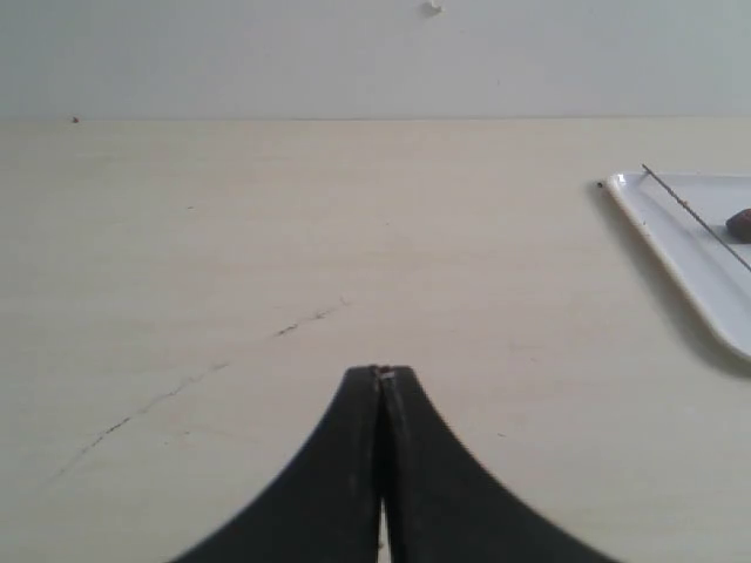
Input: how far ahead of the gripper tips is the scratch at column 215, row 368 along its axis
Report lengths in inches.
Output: Around 8.0 inches.
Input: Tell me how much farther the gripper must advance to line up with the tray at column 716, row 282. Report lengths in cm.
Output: Around 29.4 centimetres.
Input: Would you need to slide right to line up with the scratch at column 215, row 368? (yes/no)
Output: No.
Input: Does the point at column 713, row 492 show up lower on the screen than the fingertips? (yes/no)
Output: Yes.
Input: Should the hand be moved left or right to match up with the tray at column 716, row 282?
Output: Right.
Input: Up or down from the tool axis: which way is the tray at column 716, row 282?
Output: Down.
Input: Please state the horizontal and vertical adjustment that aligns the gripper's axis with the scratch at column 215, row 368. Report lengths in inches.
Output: 3.8 inches left; 4.5 inches down.
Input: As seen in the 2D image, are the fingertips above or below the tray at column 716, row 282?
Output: Below.
